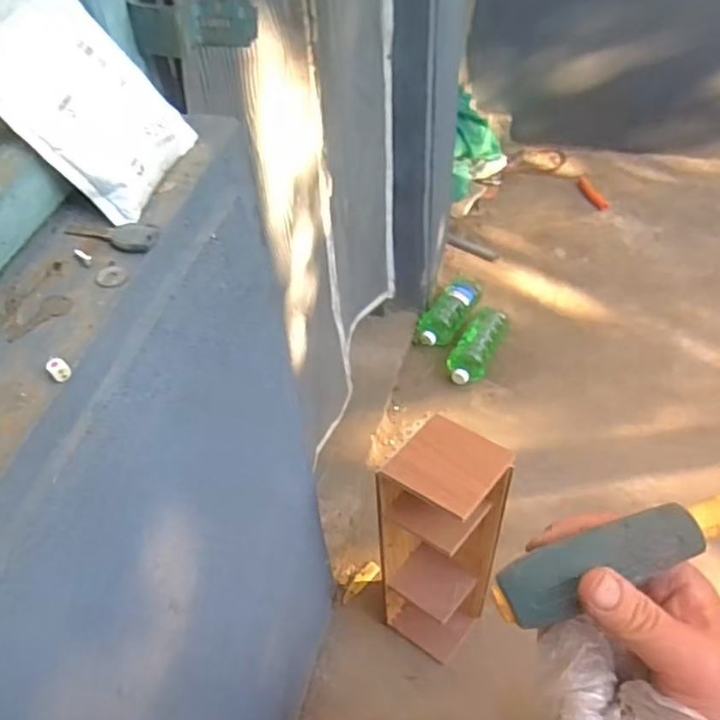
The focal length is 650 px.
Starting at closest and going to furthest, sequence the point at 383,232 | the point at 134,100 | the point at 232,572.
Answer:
the point at 134,100 → the point at 232,572 → the point at 383,232

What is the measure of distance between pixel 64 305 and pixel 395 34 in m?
1.21

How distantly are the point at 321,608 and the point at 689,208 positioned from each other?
1.94m

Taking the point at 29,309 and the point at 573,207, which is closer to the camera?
the point at 29,309

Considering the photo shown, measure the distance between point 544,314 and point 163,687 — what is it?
5.506 ft

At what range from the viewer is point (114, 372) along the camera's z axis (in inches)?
18.64

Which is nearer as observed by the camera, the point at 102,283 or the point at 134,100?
the point at 102,283

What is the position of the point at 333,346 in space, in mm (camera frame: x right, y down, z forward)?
(-64, -19, 1446)

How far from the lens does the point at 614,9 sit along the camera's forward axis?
2468mm

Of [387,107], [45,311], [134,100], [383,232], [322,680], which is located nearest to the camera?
[45,311]

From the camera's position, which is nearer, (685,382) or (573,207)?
(685,382)

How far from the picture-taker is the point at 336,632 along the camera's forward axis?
1.32 m

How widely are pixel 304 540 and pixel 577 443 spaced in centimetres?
90.4

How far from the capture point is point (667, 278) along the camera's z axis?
2.15 metres

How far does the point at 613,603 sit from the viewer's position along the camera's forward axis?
0.26 m

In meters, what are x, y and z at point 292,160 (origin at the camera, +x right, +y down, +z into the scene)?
(-0.109, -0.292, 1.039)

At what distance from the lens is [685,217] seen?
93.56 inches

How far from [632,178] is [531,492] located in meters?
1.46

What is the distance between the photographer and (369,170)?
166.5cm

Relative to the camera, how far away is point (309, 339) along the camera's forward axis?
4.323ft

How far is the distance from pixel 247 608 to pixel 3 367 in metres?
0.52

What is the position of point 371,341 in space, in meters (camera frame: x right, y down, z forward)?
(0.025, -0.040, 1.930)

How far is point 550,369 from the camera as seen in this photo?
74.28 inches
